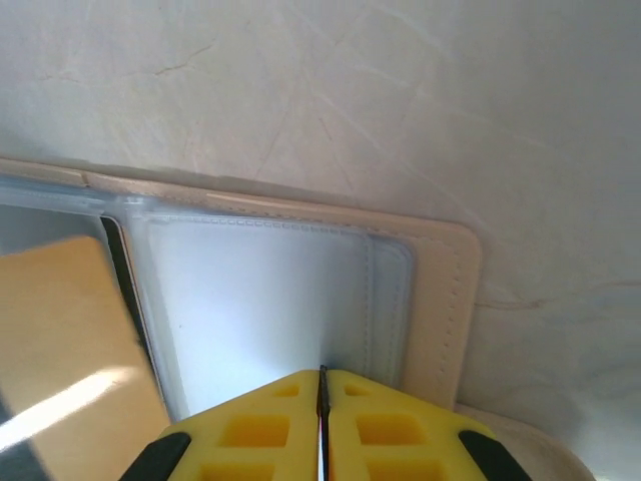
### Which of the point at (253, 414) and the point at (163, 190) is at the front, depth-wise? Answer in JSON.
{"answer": "point at (253, 414)"}

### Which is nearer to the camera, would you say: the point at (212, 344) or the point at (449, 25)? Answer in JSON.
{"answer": "point at (449, 25)"}

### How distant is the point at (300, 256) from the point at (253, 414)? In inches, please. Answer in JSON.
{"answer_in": 1.3}

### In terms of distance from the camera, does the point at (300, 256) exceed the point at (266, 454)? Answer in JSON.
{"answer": true}

